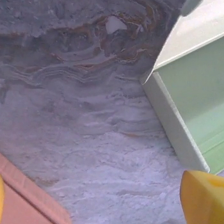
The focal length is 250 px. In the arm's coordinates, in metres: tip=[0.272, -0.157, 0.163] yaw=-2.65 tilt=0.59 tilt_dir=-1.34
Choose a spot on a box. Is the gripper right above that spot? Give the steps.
Box: at (219, 98)
Going straight down, the gripper lands at: (63, 148)
Error right in the image ≈ 0.166 m
Error up in the image ≈ 0.049 m
Image right, in the arm's axes = (cos(yaw), sin(yaw)) = (cos(-2.65), sin(-2.65)) = (-0.882, -0.472)
Image up, in the arm's axes = (-sin(yaw), cos(yaw)) = (0.472, -0.882)
Move = error right × image right + error up × image up = 0.166 × (-0.882, -0.472) + 0.049 × (0.472, -0.882) = (-0.123, -0.122) m
Target = tip + move = (0.272, -0.157) + (-0.123, -0.122) = (0.149, -0.279) m
Distance to move = √((-0.123)² + (-0.122)²) = 0.173 m
Lined up (within 0.02 m)? 0.173 ≥ 0.02, so no
